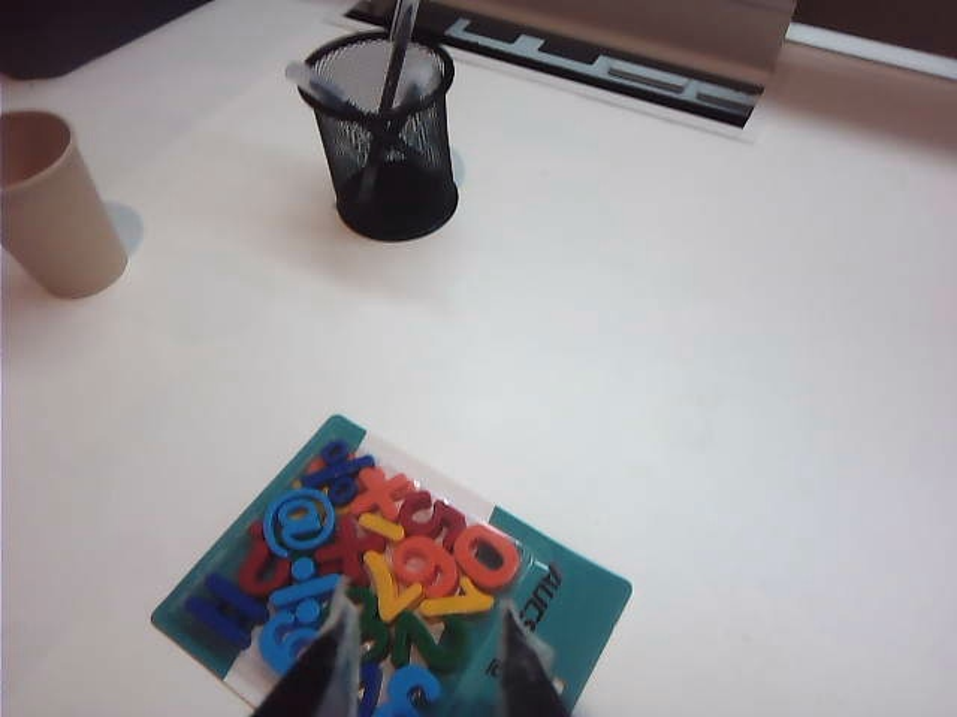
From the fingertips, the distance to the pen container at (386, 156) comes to 346 mm.
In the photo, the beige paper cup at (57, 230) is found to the left of the gripper.
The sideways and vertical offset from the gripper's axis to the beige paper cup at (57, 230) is 235 mm to the left and 57 mm down.
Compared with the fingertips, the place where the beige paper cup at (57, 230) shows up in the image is higher.
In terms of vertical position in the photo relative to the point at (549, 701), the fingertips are further up.
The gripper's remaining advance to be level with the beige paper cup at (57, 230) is 292 mm.
